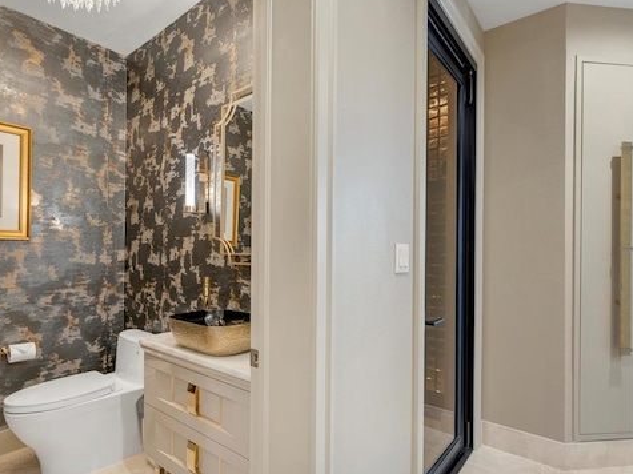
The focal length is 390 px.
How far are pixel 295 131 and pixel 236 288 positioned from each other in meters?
1.38

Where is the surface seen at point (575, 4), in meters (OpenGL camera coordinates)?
(1.44, 1.29, -2.18)

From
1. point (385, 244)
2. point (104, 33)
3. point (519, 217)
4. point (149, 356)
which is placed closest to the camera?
point (385, 244)

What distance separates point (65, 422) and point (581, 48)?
346 centimetres

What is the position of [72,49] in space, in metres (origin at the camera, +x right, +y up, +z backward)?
(-1.71, 1.31, -2.83)

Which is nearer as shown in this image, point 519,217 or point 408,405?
point 408,405

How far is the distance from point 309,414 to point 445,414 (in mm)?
1451

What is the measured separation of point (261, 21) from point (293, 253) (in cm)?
68

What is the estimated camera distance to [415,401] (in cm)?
154

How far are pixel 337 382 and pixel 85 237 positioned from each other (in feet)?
8.20

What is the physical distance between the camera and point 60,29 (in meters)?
2.78

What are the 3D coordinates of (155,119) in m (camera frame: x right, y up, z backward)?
(-1.15, 0.84, -2.84)

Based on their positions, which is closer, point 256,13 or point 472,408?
point 256,13

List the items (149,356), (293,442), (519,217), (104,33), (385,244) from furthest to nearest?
(104,33), (519,217), (149,356), (385,244), (293,442)

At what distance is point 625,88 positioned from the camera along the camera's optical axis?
2.19 meters

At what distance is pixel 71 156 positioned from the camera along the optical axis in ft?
9.25

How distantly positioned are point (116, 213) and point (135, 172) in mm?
351

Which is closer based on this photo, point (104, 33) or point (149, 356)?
point (149, 356)

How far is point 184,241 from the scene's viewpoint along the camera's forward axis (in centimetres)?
258

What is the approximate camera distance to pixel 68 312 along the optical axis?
9.05ft

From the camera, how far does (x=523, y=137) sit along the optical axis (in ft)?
7.56

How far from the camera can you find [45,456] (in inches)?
81.3

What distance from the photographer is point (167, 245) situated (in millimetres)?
2700
